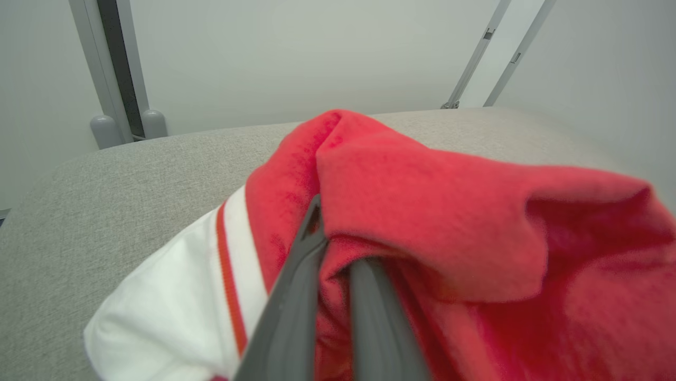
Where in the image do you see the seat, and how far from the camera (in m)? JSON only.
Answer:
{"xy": [106, 186], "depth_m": 0.208}

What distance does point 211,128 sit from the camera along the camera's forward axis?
23.72 inches

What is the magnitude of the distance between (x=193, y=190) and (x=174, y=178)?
0.027 m

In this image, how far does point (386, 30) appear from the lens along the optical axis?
0.681m

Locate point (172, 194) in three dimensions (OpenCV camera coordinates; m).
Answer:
(-0.134, 0.005, 0.208)

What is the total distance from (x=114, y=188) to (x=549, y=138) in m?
0.703

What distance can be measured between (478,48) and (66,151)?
1.229 metres

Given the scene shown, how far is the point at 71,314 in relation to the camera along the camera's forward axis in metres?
0.136

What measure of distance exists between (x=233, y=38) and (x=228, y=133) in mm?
307

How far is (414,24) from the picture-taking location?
71.6cm

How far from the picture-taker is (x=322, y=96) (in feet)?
2.352

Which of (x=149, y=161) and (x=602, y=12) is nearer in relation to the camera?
(x=149, y=161)

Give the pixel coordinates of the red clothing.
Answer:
[448, 212]

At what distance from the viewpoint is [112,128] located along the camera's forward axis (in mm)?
472

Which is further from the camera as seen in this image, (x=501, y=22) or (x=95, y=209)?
(x=501, y=22)

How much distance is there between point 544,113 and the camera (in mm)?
823

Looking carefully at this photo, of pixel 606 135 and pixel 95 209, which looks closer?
pixel 95 209

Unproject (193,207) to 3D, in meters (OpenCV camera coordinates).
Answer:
(-0.112, 0.015, 0.200)

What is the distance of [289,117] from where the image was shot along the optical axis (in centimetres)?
70.0
